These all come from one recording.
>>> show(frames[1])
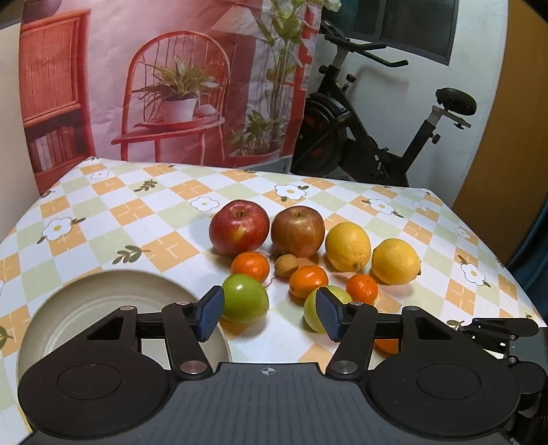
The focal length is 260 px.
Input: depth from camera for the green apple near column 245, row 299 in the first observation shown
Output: Approximately 8.3 in.
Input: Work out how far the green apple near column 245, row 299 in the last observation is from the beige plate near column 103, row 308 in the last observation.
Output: Approximately 5.5 in.
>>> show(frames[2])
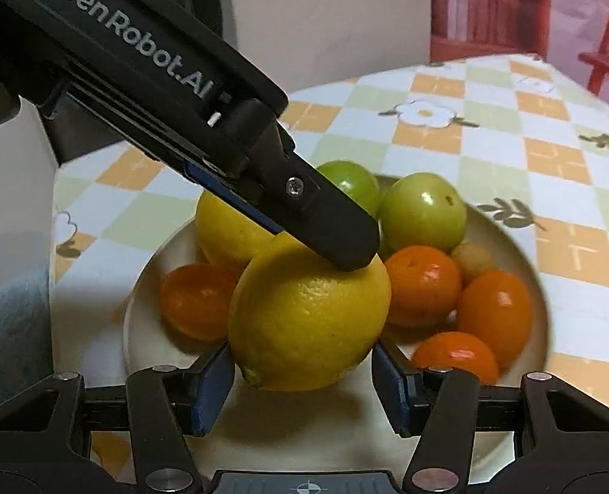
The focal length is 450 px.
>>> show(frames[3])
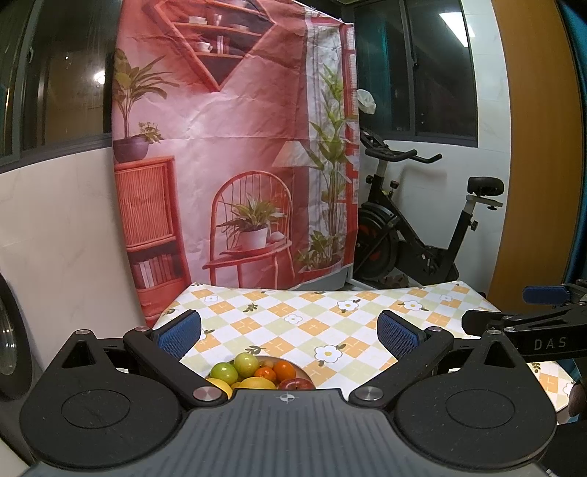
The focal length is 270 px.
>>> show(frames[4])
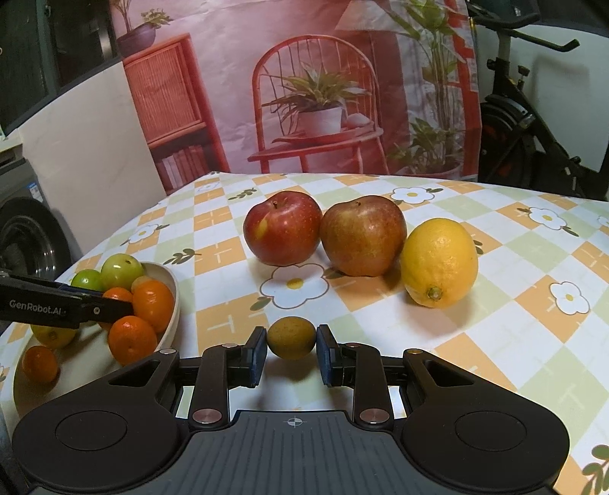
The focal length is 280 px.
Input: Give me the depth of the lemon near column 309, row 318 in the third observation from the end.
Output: Approximately 5.4 in.
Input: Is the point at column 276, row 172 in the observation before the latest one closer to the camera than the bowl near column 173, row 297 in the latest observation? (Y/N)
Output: N.
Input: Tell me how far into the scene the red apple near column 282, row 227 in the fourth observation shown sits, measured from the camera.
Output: Approximately 8.5 in.
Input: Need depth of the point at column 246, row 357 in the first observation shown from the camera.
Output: Approximately 8.0 in.
